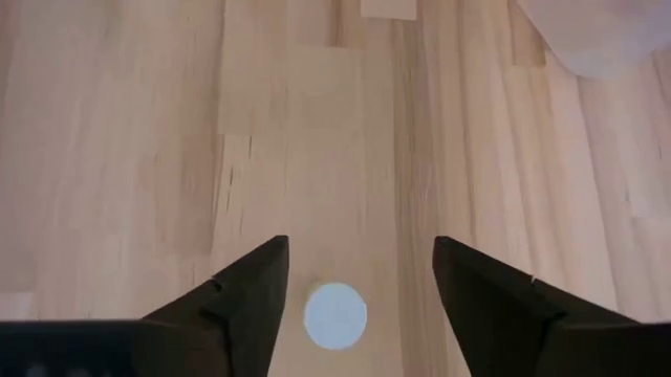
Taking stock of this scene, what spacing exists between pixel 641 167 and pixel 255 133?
269 mm

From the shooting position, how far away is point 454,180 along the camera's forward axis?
0.22m

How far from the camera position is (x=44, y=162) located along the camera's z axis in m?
0.20

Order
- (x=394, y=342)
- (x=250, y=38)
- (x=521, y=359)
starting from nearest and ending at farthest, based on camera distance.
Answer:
(x=521, y=359)
(x=394, y=342)
(x=250, y=38)

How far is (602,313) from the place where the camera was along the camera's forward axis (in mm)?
61

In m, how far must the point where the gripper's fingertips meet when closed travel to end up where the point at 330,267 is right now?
0.10

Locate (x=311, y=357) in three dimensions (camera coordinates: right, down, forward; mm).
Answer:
(-13, 94, 191)

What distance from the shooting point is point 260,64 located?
22.2 centimetres

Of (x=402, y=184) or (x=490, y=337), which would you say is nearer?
(x=490, y=337)

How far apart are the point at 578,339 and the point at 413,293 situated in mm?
157

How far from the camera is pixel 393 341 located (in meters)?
0.20

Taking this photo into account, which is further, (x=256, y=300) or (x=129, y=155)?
(x=129, y=155)

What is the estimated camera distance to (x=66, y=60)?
0.21 m

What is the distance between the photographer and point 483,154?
228mm

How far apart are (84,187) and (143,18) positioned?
11.5cm

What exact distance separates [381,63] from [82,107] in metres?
0.19

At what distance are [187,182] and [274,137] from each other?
0.06m

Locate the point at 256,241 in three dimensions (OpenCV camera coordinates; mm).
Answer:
(-46, 30, 200)

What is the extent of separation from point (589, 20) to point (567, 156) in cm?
10.8

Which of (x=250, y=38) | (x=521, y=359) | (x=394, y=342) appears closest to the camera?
(x=521, y=359)

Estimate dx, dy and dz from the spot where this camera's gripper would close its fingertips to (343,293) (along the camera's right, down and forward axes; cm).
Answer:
(-0.7, 2.5, 3.3)

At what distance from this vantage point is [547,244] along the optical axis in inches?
8.66

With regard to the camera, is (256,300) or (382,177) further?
(382,177)

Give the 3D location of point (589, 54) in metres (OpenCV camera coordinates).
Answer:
(0.188, -0.100, 0.249)

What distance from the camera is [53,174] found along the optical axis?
19.5 cm

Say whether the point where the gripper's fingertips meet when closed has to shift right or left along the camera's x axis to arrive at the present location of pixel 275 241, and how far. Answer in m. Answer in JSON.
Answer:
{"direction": "left", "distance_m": 0.028}

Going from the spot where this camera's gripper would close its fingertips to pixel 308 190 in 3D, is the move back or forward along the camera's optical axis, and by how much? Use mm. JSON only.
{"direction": "forward", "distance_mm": 100}
